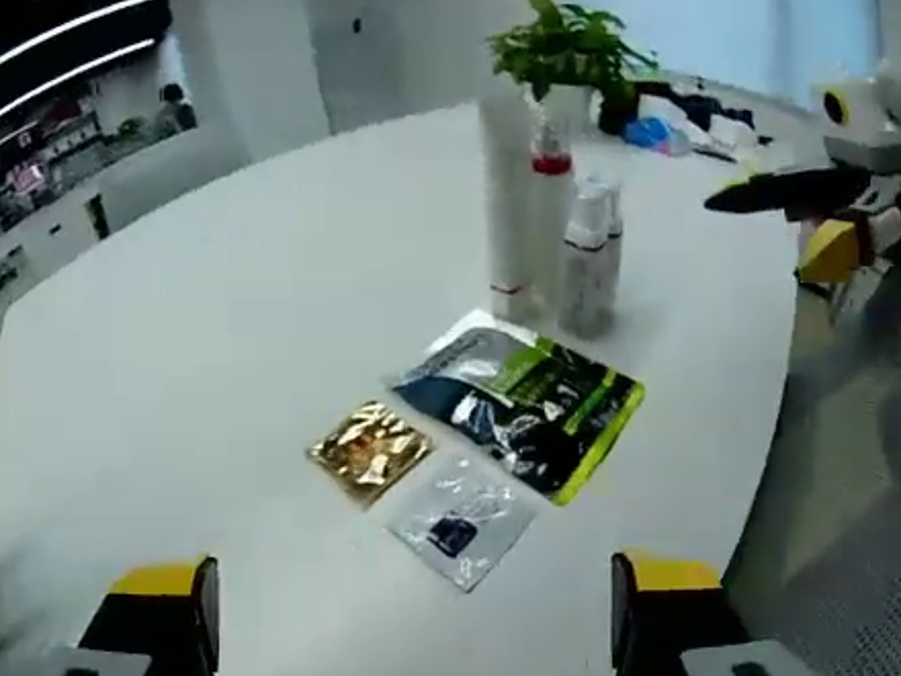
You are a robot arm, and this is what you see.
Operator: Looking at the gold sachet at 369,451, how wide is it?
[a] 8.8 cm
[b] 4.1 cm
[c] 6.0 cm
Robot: c
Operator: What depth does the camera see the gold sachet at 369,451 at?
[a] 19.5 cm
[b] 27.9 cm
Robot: b
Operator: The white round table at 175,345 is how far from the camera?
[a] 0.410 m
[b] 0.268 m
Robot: a
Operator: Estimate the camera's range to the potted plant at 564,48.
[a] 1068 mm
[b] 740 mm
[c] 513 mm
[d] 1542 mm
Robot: b
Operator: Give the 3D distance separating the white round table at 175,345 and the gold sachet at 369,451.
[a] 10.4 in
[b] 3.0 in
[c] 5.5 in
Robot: a
